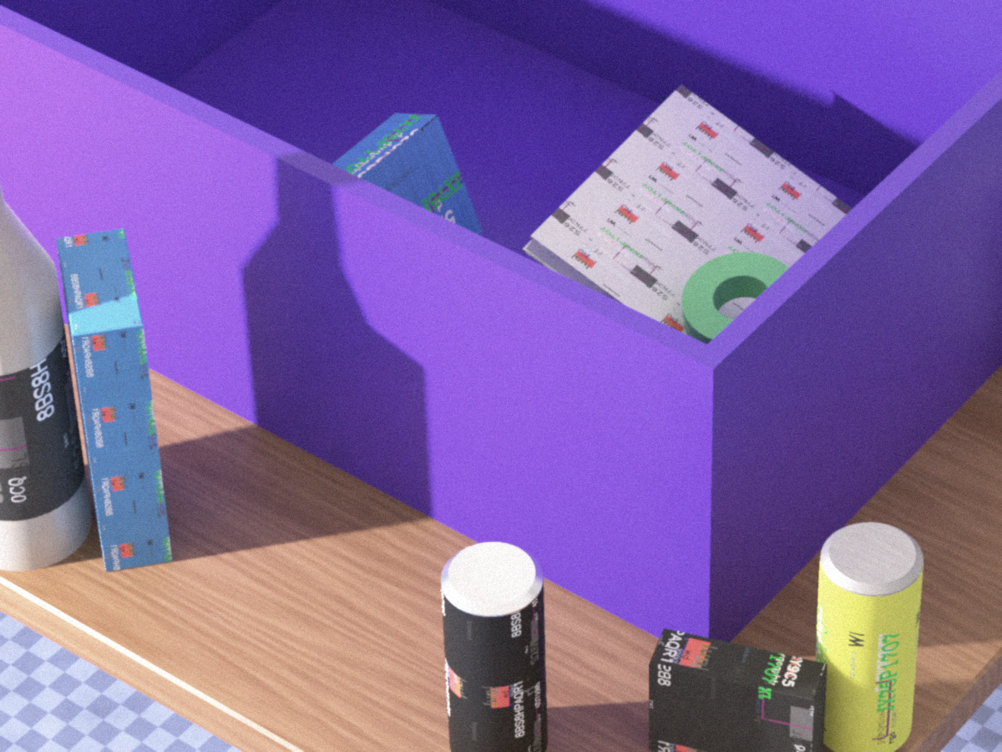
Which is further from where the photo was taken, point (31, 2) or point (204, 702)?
point (31, 2)

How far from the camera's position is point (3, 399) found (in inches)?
78.09

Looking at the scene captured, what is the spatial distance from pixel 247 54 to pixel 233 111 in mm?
61

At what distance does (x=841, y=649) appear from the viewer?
74.58 inches

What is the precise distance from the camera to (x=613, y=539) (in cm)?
199.4

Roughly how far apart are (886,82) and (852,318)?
298 millimetres

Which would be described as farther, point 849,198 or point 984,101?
point 849,198

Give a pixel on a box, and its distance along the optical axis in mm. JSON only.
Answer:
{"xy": [114, 398], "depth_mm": 1983}

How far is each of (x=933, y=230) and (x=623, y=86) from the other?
418 mm

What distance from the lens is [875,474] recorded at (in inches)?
82.21

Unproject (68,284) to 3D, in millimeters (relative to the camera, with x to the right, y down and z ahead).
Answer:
(-236, -50, 1978)

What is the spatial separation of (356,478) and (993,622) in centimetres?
37.9

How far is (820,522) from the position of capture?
2.051 meters

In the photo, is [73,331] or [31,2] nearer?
[73,331]

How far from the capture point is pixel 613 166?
2117 millimetres

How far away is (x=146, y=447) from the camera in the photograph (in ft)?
6.600

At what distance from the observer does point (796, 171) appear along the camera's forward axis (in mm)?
2200

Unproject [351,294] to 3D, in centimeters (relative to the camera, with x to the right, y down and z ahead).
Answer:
(-8.3, -4.5, 202.0)
